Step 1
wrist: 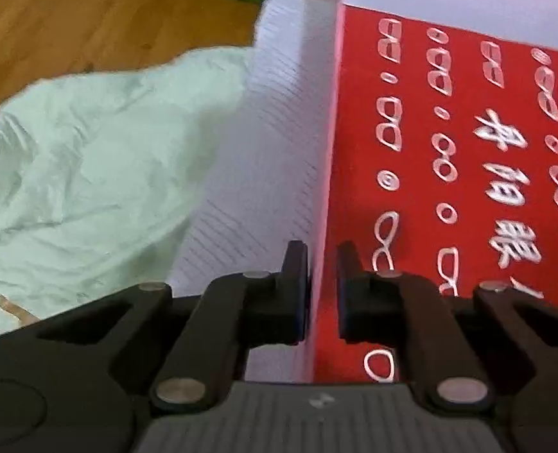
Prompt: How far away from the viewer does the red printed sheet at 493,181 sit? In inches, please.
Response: About 9.1 inches.

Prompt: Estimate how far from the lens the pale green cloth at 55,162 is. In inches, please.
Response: About 24.6 inches.

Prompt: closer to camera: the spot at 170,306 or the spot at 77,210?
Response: The spot at 170,306.

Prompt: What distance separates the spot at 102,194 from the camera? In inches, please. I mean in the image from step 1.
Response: About 24.6 inches.

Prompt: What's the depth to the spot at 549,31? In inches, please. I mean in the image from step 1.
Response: About 10.7 inches.

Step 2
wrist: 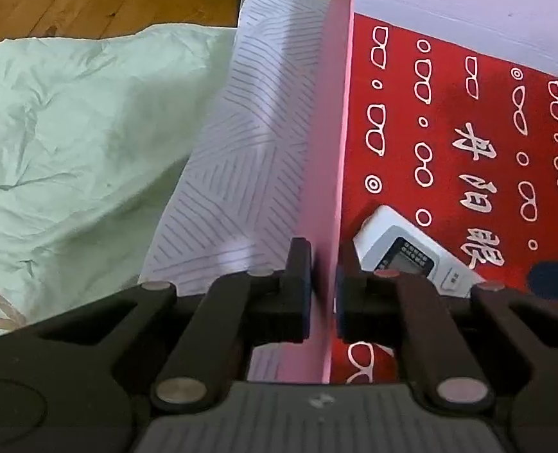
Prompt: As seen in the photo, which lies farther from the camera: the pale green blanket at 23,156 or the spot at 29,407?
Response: The pale green blanket at 23,156.

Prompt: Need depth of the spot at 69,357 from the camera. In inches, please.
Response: About 2.7 inches.

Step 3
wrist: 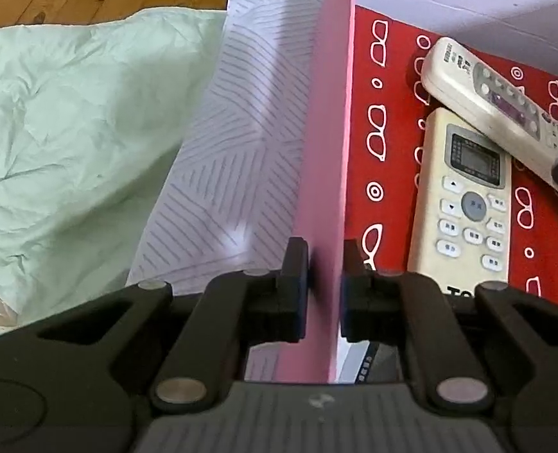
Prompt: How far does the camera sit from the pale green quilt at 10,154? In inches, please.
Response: About 21.9 inches.

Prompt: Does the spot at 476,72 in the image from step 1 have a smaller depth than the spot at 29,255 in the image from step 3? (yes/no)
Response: Yes.

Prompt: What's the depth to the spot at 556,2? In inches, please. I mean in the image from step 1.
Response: About 9.8 inches.

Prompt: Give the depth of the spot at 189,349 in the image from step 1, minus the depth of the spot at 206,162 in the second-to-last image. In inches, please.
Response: -7.4 inches.

